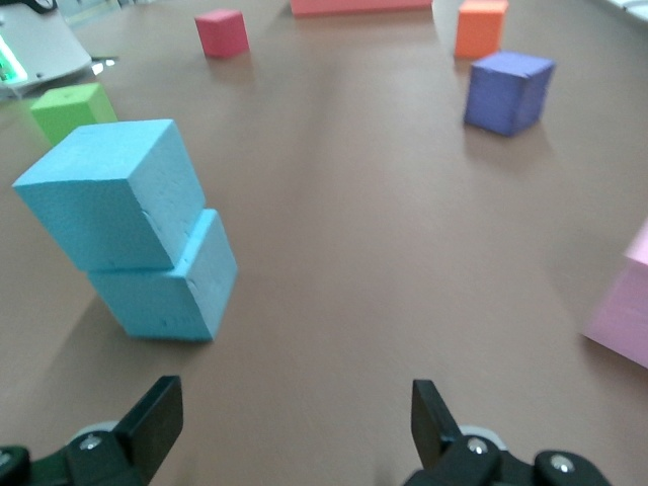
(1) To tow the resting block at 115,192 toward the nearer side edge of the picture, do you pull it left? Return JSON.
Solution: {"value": "yes"}
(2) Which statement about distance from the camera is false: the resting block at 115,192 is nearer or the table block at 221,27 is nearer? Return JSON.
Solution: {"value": "the table block is nearer"}
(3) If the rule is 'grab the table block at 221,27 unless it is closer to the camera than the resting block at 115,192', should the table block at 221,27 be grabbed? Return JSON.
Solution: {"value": "yes"}
